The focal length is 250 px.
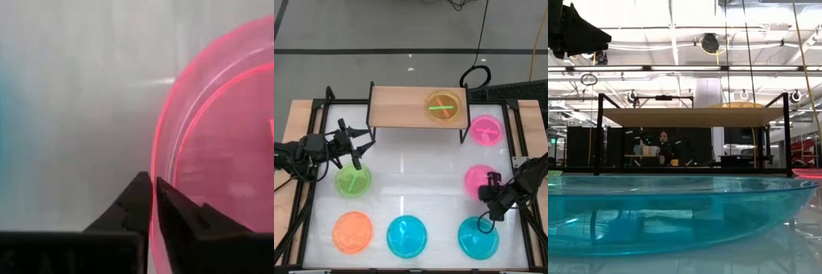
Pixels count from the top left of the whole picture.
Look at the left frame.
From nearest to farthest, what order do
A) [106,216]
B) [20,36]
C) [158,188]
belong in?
1. [106,216]
2. [158,188]
3. [20,36]

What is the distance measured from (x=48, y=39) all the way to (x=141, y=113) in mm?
63

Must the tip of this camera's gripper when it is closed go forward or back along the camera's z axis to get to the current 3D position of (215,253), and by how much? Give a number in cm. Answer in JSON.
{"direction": "back", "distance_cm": 6.1}

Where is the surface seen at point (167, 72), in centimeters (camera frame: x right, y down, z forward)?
(1.6, -3.4, 13.1)

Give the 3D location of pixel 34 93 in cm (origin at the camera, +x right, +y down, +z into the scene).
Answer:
(-5.5, -2.3, 12.9)

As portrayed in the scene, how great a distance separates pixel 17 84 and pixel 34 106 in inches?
0.60

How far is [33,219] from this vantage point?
13.1cm

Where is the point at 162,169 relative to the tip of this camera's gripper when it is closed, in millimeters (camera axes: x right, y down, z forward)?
(8, -2, 22)

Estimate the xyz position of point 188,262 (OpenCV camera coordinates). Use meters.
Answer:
(0.013, 0.032, 0.064)

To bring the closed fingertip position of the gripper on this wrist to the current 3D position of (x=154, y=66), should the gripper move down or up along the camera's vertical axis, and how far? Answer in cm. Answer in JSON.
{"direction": "up", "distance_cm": 5.6}

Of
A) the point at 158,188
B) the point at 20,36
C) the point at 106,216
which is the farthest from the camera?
the point at 20,36

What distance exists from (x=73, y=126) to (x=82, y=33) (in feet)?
0.16

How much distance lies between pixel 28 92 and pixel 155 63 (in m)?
0.07

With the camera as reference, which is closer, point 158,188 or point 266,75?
point 158,188

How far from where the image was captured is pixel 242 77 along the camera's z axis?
13.3 centimetres

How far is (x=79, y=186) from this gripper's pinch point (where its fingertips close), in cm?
4.3

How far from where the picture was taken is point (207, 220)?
6.4 cm

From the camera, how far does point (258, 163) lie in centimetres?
13.2

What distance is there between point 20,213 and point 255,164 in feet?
0.42

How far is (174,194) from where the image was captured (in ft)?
0.27

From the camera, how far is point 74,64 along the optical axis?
0.13 m

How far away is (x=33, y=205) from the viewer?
0.428 feet

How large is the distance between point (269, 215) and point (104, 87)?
4.32 inches

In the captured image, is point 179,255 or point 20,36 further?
point 20,36

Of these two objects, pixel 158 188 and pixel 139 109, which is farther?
pixel 139 109

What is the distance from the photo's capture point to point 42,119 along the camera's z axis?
130 mm

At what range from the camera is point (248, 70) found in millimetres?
133
